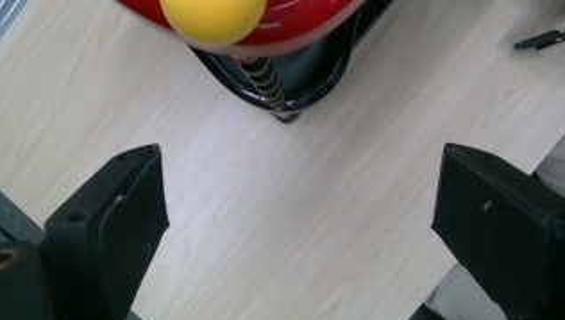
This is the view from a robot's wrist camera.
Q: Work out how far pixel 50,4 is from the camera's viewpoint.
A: 46.0 centimeters.
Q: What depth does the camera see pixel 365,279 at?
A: 45.1 centimeters.
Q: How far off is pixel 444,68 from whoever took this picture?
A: 43.8 centimeters.
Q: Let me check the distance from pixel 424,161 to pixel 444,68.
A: 10.6 centimeters.
